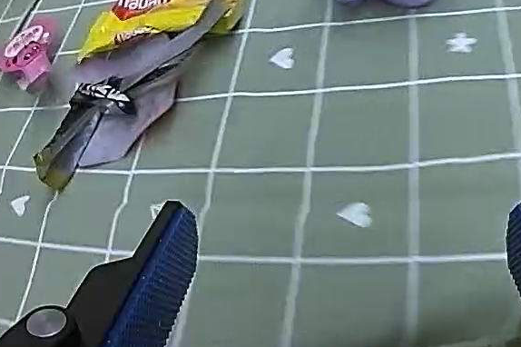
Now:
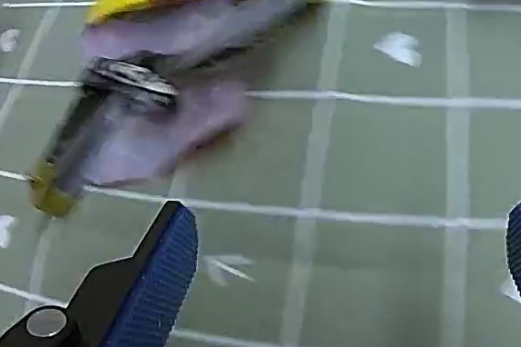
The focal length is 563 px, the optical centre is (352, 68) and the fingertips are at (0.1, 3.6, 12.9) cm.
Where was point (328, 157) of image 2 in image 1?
[225, 134]
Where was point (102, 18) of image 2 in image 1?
[85, 58]
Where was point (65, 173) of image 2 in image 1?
[59, 157]
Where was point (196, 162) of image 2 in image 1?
[147, 146]
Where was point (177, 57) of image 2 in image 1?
[131, 78]
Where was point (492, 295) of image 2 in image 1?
[332, 217]
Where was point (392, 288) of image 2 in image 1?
[264, 214]
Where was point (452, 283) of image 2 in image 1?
[305, 209]
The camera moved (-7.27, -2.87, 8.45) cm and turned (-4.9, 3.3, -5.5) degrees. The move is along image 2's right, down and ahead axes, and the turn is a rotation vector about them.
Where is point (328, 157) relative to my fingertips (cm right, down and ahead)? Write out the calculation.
Match in image 1: (225, 134)
Lens distortion: small
Without the rotation = (225, 134) rotated by (4.9, -3.3, 5.5) degrees = (188, 72)
Disparity in x = 188 - 328 = -140 px
Pixels from centre = 188 - 352 = -164 px
Depth = (focal length × move right - pixels from centre × move ahead) / disparity = (563 × (-7.27) - (-164) × 8.45) / (-140) = (-4093.01 - (-1385.8)) / (-140) = -2707.21 / (-140) = 19.3 cm
Right of the camera = (x - centre x) × depth / focal length = (328 - 352) × 19.3 / 563 = -0.8 cm
Down from the camera = (y - centre y) × depth / focal length = (157 - 68) × 19.3 / 563 = 3.1 cm
Offset = (right, down, depth) - fingertips = (-0.8, 3.1, 19.3) - (0.1, 3.6, 12.9) = (-0.9, -0.5, 6.4) cm
Between the fingers? no
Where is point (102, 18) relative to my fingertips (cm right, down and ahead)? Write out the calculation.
Match in image 1: (85, 58)
Lens distortion: too large to triangulate
Estimated depth ≈ 22.0 cm
Right of the camera ≈ -10.6 cm
Down from the camera ≈ -2.1 cm
Offset = (right, down, depth) - fingertips = (-10.6, -2.1, 22.0) - (0.1, 3.6, 12.9) = (-10.7, -5.7, 9.1) cm
Between the fingers? no
